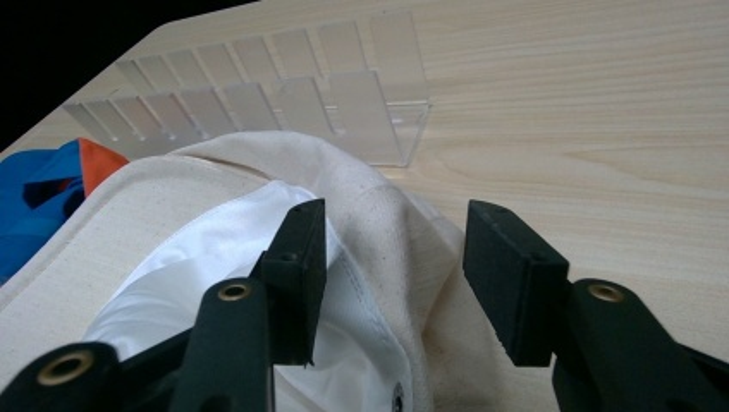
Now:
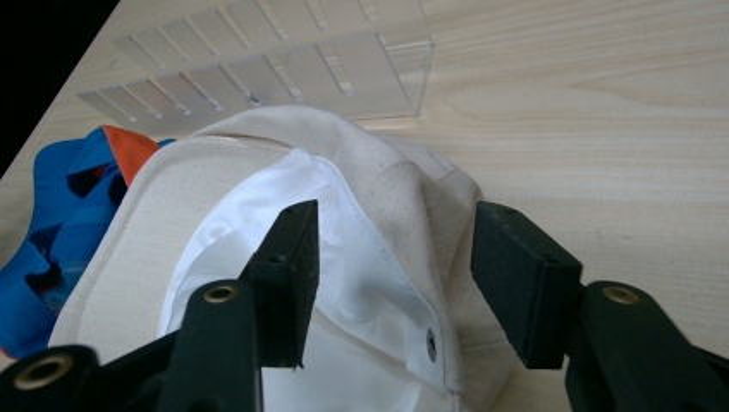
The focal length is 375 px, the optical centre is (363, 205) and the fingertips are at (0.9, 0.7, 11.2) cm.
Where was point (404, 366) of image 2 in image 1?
out of view
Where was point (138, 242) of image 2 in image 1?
[77, 261]
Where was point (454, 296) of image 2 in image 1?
[431, 356]
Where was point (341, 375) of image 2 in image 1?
out of view
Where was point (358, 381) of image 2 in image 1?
out of view
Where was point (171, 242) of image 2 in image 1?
[115, 266]
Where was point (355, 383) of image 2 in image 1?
out of view
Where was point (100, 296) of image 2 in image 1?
[10, 317]
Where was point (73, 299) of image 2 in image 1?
out of view
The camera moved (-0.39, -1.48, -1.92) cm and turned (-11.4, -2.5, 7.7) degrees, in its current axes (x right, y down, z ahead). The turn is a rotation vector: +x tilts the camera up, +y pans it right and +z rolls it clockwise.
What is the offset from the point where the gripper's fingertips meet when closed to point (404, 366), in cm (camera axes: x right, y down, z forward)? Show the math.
In image 1: out of view, so can't triangulate
Depth by eye ≈ 13.7 cm
Right of the camera = (x − centre x) × depth / focal length = (404 − 363) × 13.7 / 375 = 1.5 cm
Down from the camera = (y − centre y) × depth / focal length = (366 − 205) × 13.7 / 375 = 5.9 cm
Offset = (right, down, depth) − fingertips = (1.5, 5.9, 13.7) − (0.9, 0.7, 11.2) = (0.6, 5.2, 2.5) cm
Between the fingers? no
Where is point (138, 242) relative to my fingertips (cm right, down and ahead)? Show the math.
In image 1: (77, 261)
Lens distortion: small
Corrected for the turn = (77, 261) rotated by (11.4, 2.5, -7.7) degrees = (112, 220)
Disparity in x = 112 − 138 = -26 px
Pixels from centre = 112 − 363 = -251 px
Depth = (focal length × move right − pixels from centre × move ahead) / disparity = (375 × (-0.39) − (-251) × (-1.92)) / (-26) = (-146.25 − 481.92) / (-26) = -628.17 / (-26) = 24.2 cm
Right of the camera ≈ -14.7 cm
Down from the camera ≈ 2.4 cm
Offset = (right, down, depth) − fingertips = (-14.7, 2.4, 24.2) − (0.9, 0.7, 11.2) = (-15.6, 1.7, 13.0) cm
Between the fingers? no
